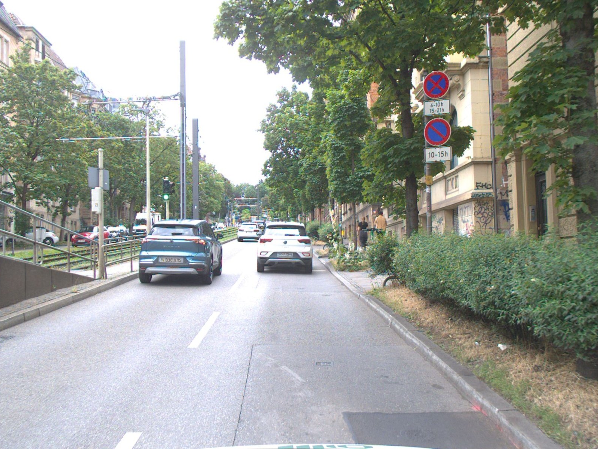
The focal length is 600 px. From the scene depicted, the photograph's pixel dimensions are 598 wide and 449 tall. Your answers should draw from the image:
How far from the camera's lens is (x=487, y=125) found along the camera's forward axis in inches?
673

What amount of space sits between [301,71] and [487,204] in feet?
26.1

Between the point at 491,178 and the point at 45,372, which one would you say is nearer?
the point at 45,372

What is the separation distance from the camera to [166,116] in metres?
71.1

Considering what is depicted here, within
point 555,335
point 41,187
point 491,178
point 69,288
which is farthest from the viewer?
point 41,187

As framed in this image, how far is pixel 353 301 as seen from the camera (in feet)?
40.1

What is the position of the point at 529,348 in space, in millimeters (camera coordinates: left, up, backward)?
(-2241, -1150, -5889)

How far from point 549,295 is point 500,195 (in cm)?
1301

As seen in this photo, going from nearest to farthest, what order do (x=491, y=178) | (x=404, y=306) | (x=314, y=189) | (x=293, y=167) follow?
(x=404, y=306) → (x=491, y=178) → (x=314, y=189) → (x=293, y=167)

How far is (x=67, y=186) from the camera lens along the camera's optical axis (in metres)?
49.4

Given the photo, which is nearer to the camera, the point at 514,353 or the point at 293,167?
the point at 514,353

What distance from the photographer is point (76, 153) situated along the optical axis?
4383cm

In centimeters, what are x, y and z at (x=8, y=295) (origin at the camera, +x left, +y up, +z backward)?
(457, -107, -947)

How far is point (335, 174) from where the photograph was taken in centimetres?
2046

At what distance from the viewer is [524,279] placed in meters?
4.94

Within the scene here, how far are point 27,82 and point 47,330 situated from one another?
3576 cm

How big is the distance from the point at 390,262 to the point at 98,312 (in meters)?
5.52

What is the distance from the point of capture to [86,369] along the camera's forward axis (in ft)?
20.7

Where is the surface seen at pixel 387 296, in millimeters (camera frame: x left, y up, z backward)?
(-1608, -1254, -11001)

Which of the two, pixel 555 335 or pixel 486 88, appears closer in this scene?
pixel 555 335

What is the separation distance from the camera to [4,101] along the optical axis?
4069cm

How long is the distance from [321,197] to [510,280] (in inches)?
1257

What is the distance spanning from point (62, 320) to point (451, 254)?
242 inches
